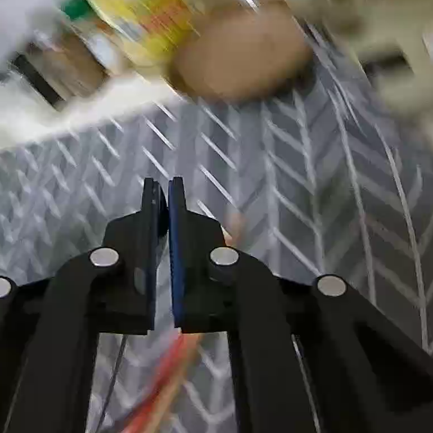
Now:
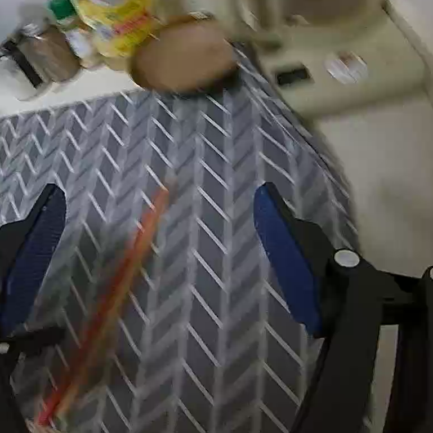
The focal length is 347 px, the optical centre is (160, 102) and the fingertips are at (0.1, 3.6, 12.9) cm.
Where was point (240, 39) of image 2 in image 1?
[314, 16]
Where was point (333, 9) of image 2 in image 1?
out of view
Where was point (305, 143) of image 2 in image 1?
[418, 156]
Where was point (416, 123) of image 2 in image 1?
out of view
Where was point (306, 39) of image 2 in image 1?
[392, 14]
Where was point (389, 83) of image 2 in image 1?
out of view
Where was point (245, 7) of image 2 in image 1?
out of view
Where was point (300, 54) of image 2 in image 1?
[388, 33]
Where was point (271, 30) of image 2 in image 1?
[350, 3]
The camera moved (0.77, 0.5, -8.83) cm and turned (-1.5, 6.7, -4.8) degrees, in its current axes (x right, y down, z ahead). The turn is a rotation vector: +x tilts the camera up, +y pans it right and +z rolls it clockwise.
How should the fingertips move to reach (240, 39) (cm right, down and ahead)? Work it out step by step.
In image 1: (314, 16)
Lens distortion: too large to triangulate
Estimated depth: about 28.5 cm
Right of the camera: about 6.7 cm
Down from the camera: about -5.3 cm
From the fingertips = (right, down, depth) - fingertips = (6.7, -5.3, 28.5) - (0.1, 3.6, 12.9) = (6.6, -8.9, 15.6) cm
If I closed now, would that point be between the fingertips? no
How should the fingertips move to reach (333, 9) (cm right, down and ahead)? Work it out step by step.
In image 1: out of view, so can't triangulate
Estimated depth: about 29.3 cm
Right of the camera: about 16.5 cm
Down from the camera: about -8.9 cm
From the fingertips = (right, down, depth) - fingertips = (16.5, -8.9, 29.3) - (0.1, 3.6, 12.9) = (16.4, -12.5, 16.4) cm
If I closed now, would that point be between the fingertips? no
